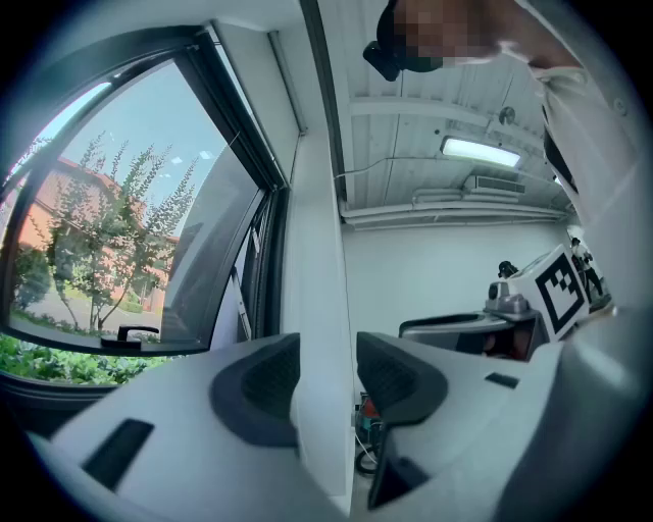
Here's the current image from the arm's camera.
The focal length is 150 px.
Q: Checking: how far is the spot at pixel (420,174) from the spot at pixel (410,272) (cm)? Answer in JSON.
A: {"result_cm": 136}
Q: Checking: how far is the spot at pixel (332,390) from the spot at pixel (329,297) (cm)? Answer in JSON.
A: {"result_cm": 33}
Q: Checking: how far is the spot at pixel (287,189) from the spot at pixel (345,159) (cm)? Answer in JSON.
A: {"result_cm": 97}
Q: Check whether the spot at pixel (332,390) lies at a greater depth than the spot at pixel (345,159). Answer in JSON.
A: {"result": false}
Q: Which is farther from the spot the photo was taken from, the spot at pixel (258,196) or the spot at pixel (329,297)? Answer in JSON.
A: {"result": "spot at pixel (258,196)"}
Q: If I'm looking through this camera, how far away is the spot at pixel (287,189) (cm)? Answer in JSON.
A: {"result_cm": 74}
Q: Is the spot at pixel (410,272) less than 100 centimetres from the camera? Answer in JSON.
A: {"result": false}
